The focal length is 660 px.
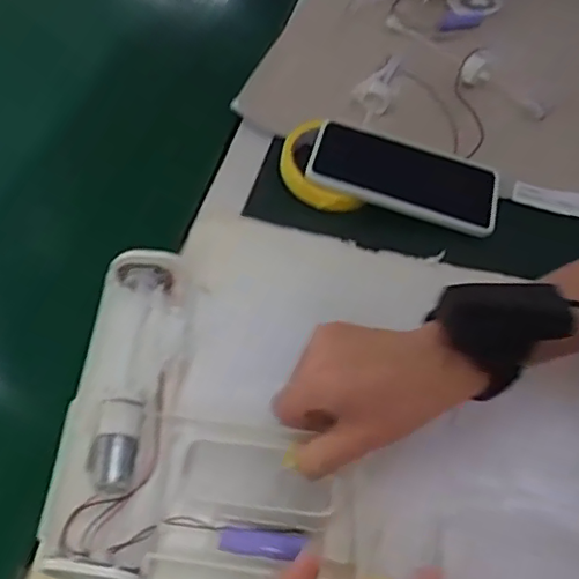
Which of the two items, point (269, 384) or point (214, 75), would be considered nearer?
point (269, 384)

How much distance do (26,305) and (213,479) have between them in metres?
0.42

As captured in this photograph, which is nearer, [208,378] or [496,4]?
[208,378]

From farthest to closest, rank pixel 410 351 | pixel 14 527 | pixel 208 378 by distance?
pixel 14 527, pixel 208 378, pixel 410 351

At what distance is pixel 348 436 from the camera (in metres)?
0.38

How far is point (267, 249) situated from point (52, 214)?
0.889 ft

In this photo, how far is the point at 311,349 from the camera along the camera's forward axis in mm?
378

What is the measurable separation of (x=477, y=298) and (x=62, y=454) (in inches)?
10.54

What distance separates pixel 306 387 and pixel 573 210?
34.3 centimetres

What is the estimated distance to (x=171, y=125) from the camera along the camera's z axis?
28.81 inches

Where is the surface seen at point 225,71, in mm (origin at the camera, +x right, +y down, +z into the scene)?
(-82, -281, 847)

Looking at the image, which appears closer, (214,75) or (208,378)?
(208,378)

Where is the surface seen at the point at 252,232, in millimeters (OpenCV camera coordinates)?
(-32, -49, 567)

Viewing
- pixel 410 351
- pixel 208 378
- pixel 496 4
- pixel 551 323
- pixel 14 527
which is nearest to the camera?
pixel 551 323

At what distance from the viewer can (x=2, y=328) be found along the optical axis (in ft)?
2.34

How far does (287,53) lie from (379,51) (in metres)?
0.12

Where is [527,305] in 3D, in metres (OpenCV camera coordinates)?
(0.128, 0.009, 0.356)

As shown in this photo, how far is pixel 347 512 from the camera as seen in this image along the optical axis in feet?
1.26

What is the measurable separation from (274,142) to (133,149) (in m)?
0.17

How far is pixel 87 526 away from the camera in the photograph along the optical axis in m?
0.39

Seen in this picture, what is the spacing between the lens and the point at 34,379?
28.87 inches

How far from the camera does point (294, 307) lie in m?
0.58

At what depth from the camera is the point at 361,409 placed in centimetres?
37.8
